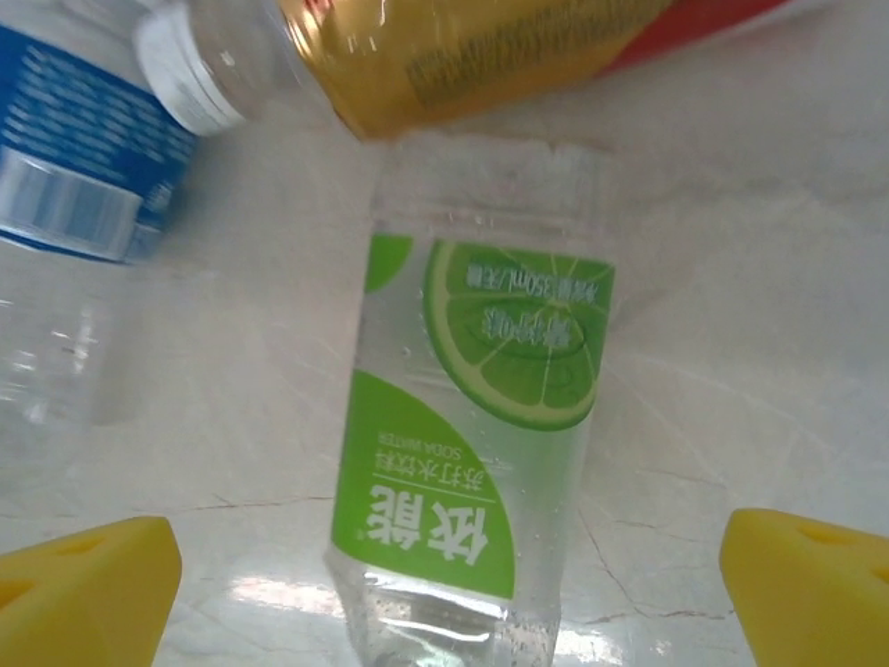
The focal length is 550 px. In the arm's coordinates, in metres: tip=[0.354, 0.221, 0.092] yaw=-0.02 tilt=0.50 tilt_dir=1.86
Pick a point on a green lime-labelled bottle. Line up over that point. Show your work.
Green lime-labelled bottle: pixel (479, 417)
Spot straight below the gripper: (461, 507)
Offset right in the image ≈ 0.005 m
Offset up in the image ≈ 0.019 m
Image right, in the arm's axes = (cos(yaw), sin(yaw)) = (cos(-0.02), sin(-0.02)) = (1.000, -0.020)
Image up, in the arm's axes = (-sin(yaw), cos(yaw)) = (0.020, 1.000)
Move = offset right × image right + offset up × image up = 0.005 × (1.000, -0.020) + 0.019 × (0.020, 1.000) = (0.005, 0.019) m
New position = tip + move = (0.354, 0.221) + (0.005, 0.019) = (0.359, 0.240) m
Distance to move = √(0.005² + 0.019²) = 0.01965 m
Lined up before the move (within 0.02 m)? 0.01965 < 0.02, so yes
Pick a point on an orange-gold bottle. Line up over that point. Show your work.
Orange-gold bottle: pixel (486, 56)
Spot straight below the gripper: (461, 507)
Offset right in the image ≈ 0.006 m
Offset up in the image ≈ 0.098 m
Image right, in the arm's axes = (cos(yaw), sin(yaw)) = (cos(-0.02), sin(-0.02)) = (1.000, -0.020)
Image up, in the arm's axes = (-sin(yaw), cos(yaw)) = (0.020, 1.000)
Move = offset right × image right + offset up × image up = 0.006 × (1.000, -0.020) + 0.098 × (0.020, 1.000) = (0.008, 0.098) m
New position = tip + move = (0.354, 0.221) + (0.008, 0.098) = (0.362, 0.319) m
Distance to move = √(0.008² + 0.098²) = 0.098 m
Lined up before the move (within 0.02 m)? 0.098 ≥ 0.02, so no
